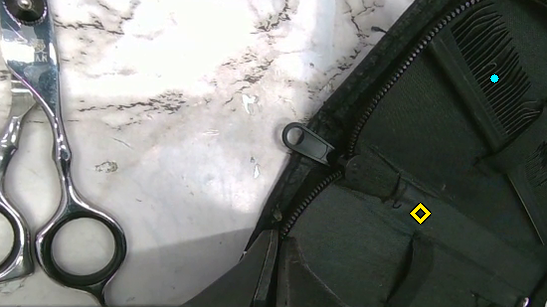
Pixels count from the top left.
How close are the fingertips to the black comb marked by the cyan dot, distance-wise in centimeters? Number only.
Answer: 12
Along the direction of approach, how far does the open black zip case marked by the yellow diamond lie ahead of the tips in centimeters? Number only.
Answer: 3
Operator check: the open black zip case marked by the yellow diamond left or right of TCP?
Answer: right
